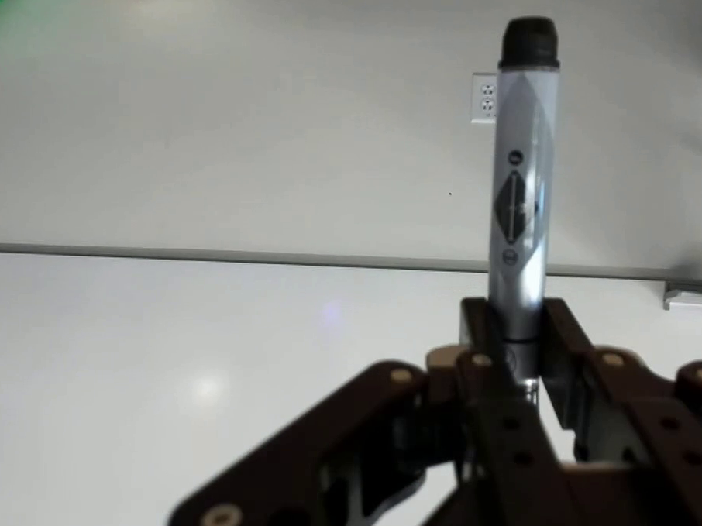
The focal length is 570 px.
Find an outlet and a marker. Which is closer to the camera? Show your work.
Outlet: at (484, 80), depth ≈ 125.9 cm
Marker: at (529, 59), depth ≈ 13.9 cm
Depths: 13.9 < 125.9
Closer to the camera: marker
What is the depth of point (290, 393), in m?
1.24
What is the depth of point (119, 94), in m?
1.30
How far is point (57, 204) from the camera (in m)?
1.31
